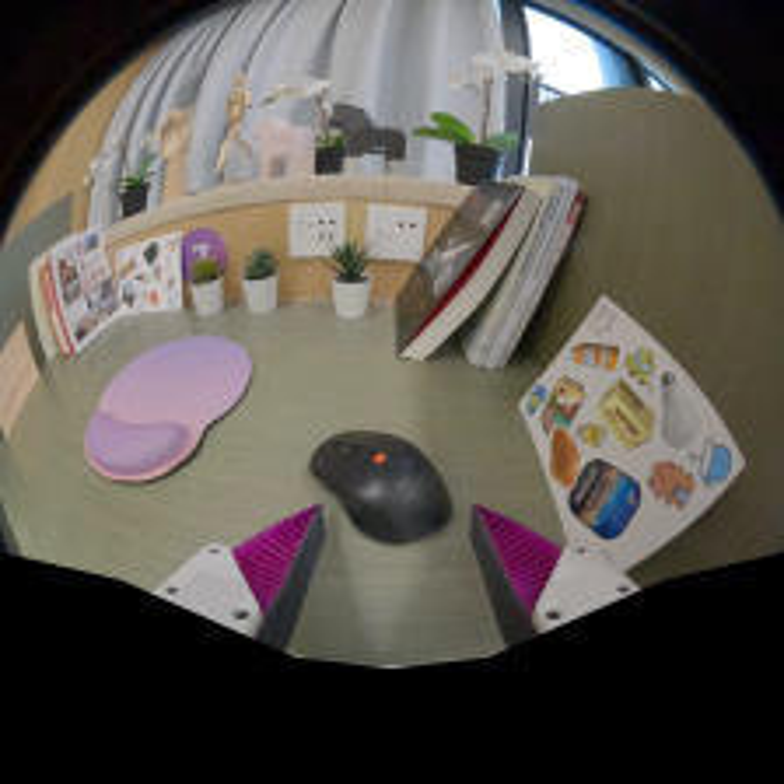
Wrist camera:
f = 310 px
The real-world width of the small black computer mouse is close to 2.5 inches.
Of the small black computer mouse and the purple round sign, nearest the camera position is the small black computer mouse.
